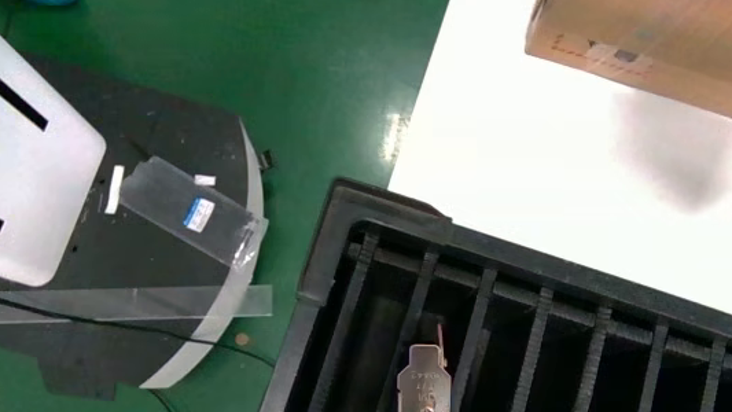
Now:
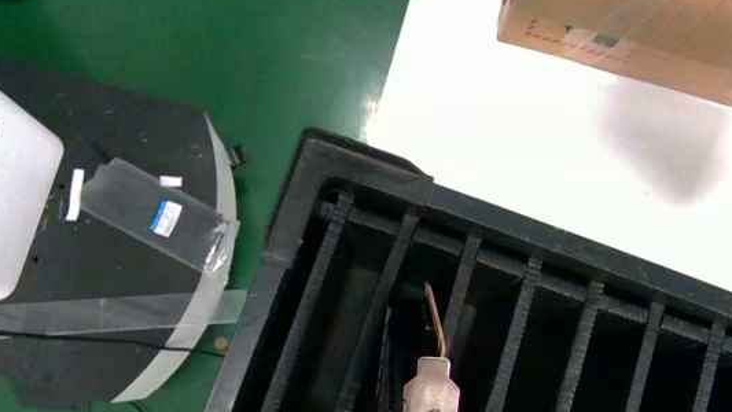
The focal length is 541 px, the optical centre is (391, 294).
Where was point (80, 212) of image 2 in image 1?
[118, 206]
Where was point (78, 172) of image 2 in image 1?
[119, 168]
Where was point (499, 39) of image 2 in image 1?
[526, 51]
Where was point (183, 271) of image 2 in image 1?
[212, 265]
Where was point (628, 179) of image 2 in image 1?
[643, 184]
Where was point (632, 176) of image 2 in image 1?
[647, 182]
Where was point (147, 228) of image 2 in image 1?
[181, 224]
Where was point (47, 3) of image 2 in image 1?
[93, 11]
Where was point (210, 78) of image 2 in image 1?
[243, 86]
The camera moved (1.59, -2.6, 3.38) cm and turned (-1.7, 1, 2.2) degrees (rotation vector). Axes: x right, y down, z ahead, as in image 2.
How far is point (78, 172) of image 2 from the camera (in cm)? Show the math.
Same point in image 1: (119, 168)
Lens distortion: small
With the camera's turn undone = (119, 168) rotated by (1.7, -1, -2.2) degrees = (100, 161)
Shift in x = 100 - 78 = 22 px
Pixels from centre = 100 - 391 = -291 px
Depth = (focal length × move right - pixels from centre × move ahead) / shift = (541 × 1.59 - (-291) × 3.38) / 22 = (860.19 - (-983.58)) / 22 = 1843.77 / 22 = 83.8 cm
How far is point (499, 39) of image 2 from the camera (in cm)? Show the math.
Same point in image 1: (526, 51)
Lens distortion: small
With the camera's turn undone = (526, 51) rotated by (1.7, -1, -2.2) degrees = (508, 28)
Shift in y = 28 - 39 = -11 px
Pixels from centre = 28 - 294 = -266 px
Depth = (focal length × move down - pixels from centre × move ahead) / shift = (541 × (-2.6) - (-266) × 3.38) / (-11) = (-1406.6 - (-899.08)) / (-11) = -507.52 / (-11) = 46.1 cm
